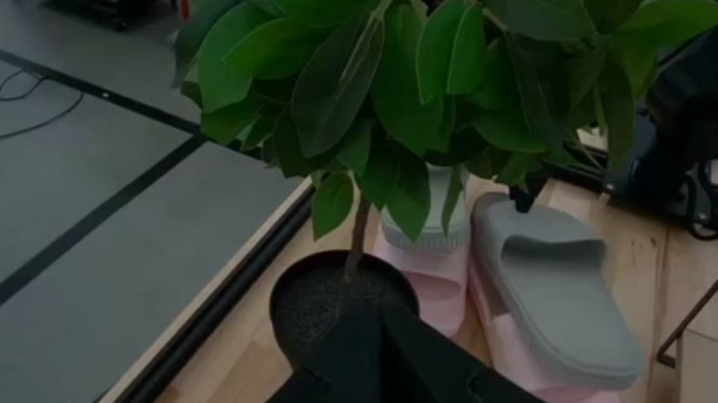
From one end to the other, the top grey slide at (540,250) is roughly 20 centimetres.
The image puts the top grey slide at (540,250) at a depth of 51 centimetres.
